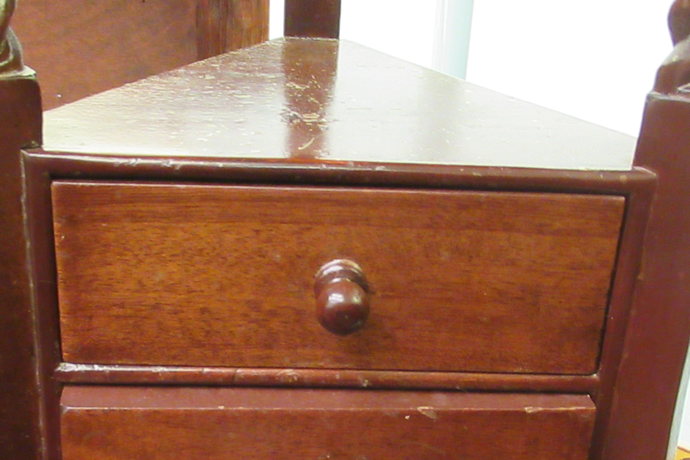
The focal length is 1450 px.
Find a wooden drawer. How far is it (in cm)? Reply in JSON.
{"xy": [291, 233], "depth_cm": 64.3}
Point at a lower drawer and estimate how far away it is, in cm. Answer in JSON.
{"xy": [286, 435], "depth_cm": 67.0}
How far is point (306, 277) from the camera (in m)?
0.651
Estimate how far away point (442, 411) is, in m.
0.674
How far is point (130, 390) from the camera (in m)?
0.665
